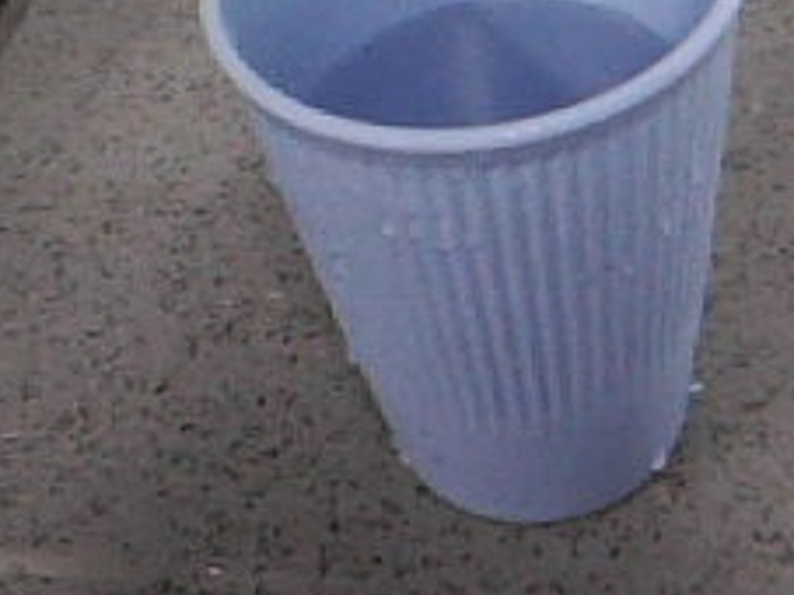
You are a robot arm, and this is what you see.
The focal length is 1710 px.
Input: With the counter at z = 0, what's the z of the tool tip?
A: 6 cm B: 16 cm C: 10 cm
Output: B: 16 cm
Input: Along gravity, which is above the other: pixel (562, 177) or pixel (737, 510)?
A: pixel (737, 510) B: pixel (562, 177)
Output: B: pixel (562, 177)
